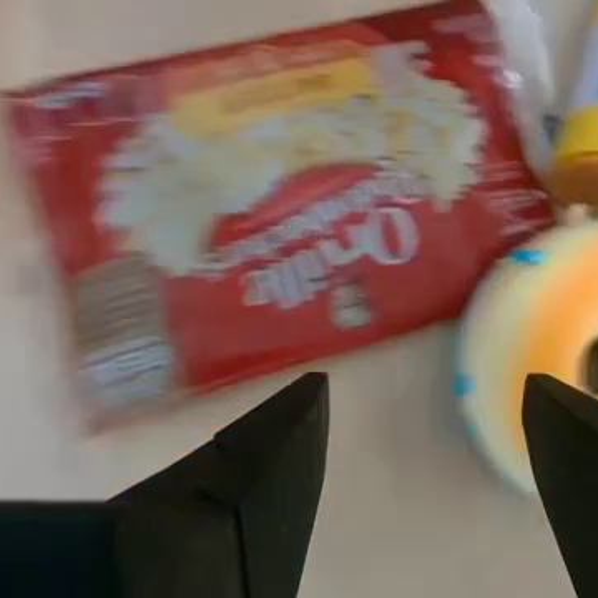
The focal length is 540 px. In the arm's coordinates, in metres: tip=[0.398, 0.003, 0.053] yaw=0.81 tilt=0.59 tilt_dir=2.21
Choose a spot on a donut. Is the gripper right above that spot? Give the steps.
Donut: at (597, 283)
Spot straight below the gripper: (387, 409)
Error right in the picture ~ 0.055 m
Error up in the picture ~ 0.033 m
Picture right, in the arm's axes = (cos(yaw), sin(yaw)) = (cos(0.81), sin(0.81)) = (0.689, 0.724)
Picture up, in the arm's axes = (-sin(yaw), cos(yaw)) = (-0.724, 0.689)
Move = error right * picture right + error up * picture up = 0.055 * (0.689, 0.724) + 0.033 * (-0.724, 0.689) = (0.014, 0.063) m
Target = tip + move = (0.398, 0.003) + (0.014, 0.063) = (0.412, 0.066) m
Distance to move = sqrt(0.014**2 + 0.063**2) = 0.065 m
Lined up (within 0.02 m)? 0.065 >= 0.02, so no
